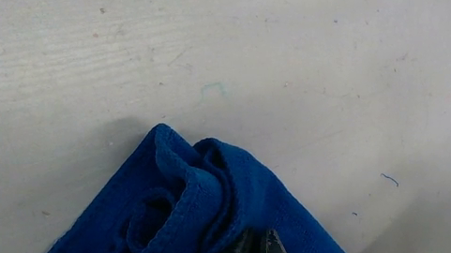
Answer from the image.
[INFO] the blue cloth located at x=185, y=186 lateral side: left
